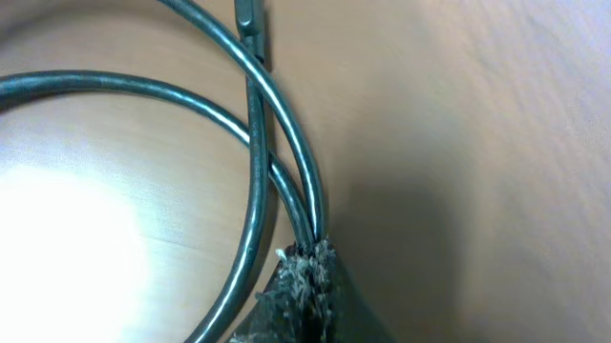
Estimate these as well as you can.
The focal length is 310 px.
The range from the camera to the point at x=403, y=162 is 12cm.
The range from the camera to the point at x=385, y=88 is 12cm.
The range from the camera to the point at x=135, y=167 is 9cm.
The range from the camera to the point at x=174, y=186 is 10cm.
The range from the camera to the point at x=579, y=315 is 13cm.
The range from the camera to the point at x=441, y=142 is 12cm.
